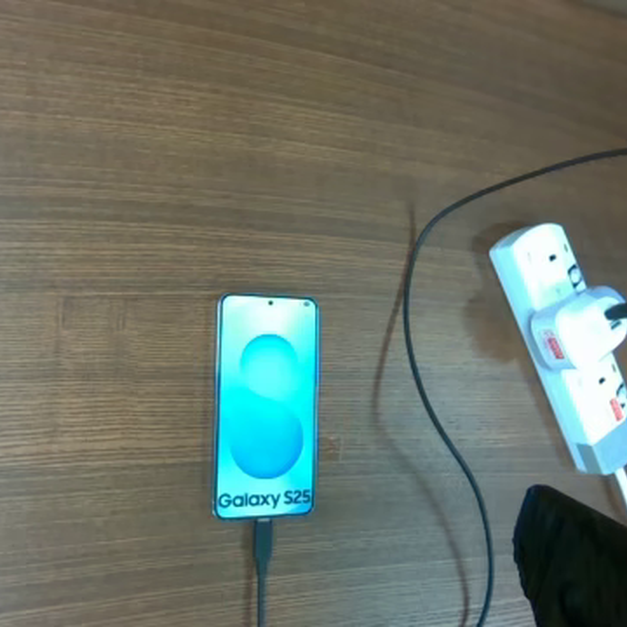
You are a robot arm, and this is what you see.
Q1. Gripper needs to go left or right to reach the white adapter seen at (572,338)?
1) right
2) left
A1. 1)

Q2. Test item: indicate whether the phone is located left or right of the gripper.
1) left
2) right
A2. 2)

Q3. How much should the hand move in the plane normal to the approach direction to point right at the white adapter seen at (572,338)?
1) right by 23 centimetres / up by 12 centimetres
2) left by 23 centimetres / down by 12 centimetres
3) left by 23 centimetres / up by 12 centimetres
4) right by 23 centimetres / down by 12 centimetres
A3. 4)

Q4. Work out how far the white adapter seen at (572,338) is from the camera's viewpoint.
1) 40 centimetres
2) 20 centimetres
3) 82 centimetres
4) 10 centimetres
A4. 1)

